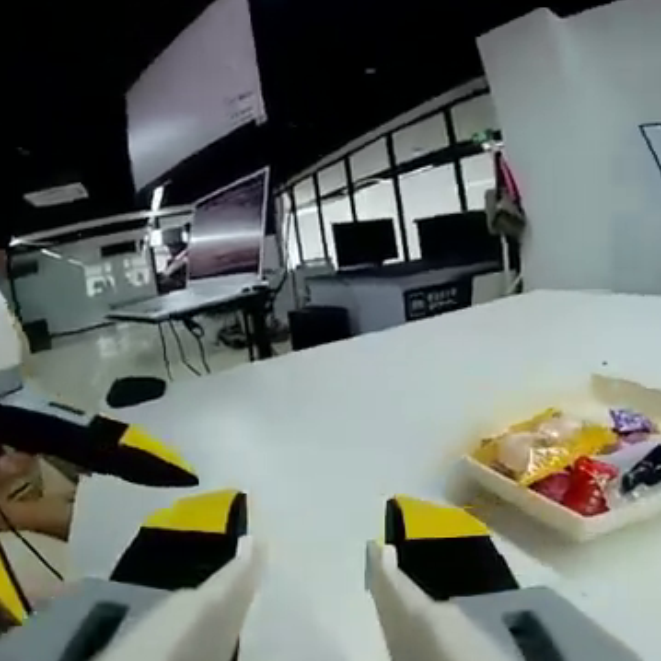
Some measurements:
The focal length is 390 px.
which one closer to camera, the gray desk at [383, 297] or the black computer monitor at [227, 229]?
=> black computer monitor
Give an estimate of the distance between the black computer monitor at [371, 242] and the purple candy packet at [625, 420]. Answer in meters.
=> 2.894
